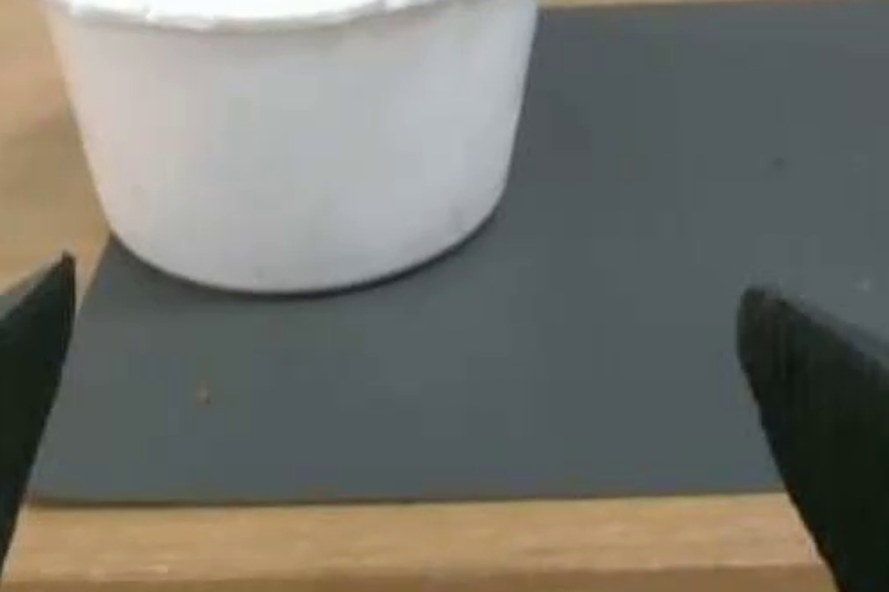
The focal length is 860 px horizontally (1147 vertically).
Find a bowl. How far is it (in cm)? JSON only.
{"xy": [292, 71], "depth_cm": 29.1}
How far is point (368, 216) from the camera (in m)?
0.330
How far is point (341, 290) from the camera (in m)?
0.351
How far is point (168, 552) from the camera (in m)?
0.269
